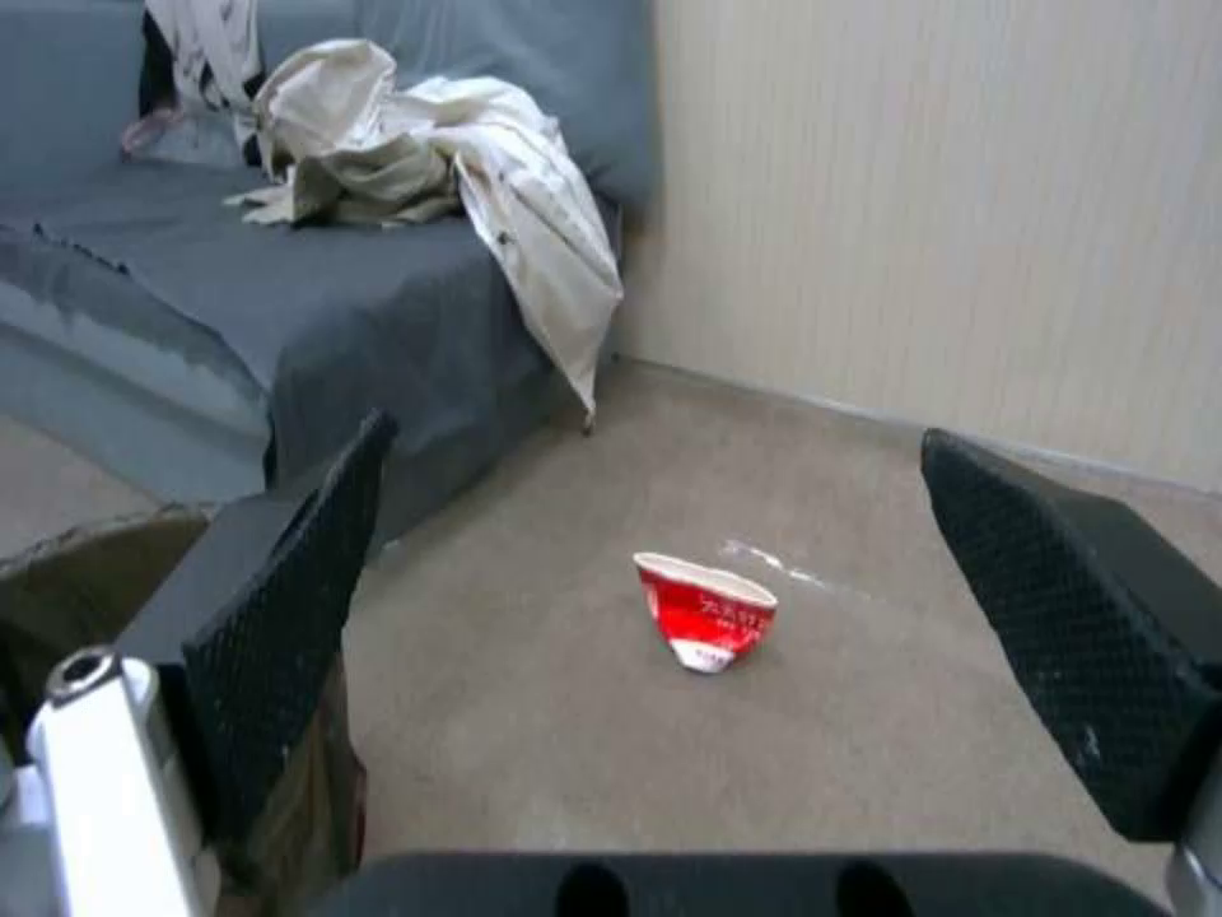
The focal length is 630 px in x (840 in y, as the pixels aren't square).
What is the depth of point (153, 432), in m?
0.875
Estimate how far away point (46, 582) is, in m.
0.412
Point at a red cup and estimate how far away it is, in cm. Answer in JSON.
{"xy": [710, 613], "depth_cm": 68.5}
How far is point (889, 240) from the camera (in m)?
1.037
